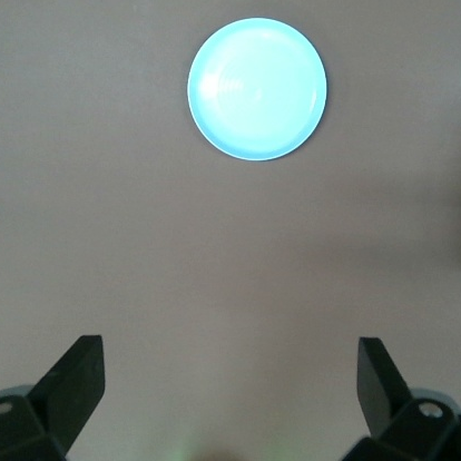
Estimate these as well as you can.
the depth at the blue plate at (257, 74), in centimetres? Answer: 57.9 centimetres
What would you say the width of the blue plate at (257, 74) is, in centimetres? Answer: 18.4 centimetres
